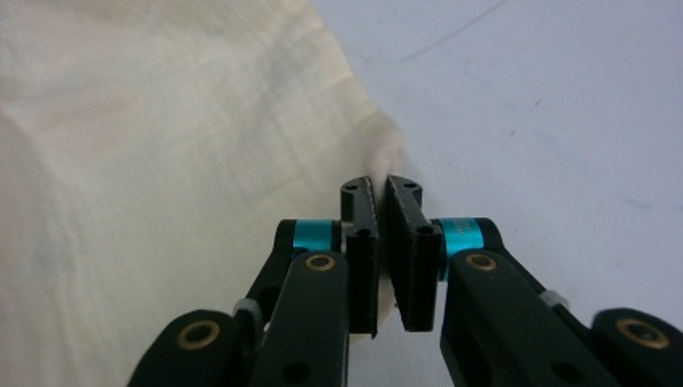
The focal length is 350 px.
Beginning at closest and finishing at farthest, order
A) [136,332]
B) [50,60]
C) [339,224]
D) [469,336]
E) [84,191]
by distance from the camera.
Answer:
[469,336], [339,224], [136,332], [84,191], [50,60]

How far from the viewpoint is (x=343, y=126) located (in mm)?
137

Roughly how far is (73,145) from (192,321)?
13.4cm

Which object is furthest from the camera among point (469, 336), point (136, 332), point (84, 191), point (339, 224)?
point (84, 191)

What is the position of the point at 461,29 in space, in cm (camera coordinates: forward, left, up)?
(17.4, -6.0, 8.1)

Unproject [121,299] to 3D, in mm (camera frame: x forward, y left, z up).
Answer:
(123, 78, -37)

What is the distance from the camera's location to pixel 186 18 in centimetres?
17.8

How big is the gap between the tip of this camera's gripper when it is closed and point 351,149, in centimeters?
3.0

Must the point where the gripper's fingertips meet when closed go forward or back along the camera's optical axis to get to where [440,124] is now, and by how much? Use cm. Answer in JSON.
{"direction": "forward", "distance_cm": 3.9}

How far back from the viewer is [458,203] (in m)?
0.136

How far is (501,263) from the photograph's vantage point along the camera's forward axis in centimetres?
6.8

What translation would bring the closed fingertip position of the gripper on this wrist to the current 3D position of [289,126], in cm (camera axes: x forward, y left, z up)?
(2.9, 3.0, 3.3)

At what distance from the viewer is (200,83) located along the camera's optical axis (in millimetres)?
161

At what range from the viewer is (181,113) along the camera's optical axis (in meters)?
0.154

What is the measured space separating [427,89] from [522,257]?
82 mm

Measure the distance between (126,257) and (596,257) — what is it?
0.173 meters

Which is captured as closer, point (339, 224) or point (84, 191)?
point (339, 224)

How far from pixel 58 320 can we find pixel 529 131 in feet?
0.637

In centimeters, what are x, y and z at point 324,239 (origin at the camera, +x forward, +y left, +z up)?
(8.2, 0.4, -1.1)

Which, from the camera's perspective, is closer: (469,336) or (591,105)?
(469,336)

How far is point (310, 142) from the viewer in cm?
13.4

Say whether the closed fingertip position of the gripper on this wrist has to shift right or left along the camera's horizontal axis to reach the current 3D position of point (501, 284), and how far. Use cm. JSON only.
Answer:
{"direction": "right", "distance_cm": 2.0}

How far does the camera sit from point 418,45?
0.557 feet

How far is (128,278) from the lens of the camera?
126 millimetres

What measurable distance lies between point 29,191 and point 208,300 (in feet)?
0.295

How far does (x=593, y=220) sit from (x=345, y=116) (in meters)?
0.104

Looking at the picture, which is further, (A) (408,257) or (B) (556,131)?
(B) (556,131)
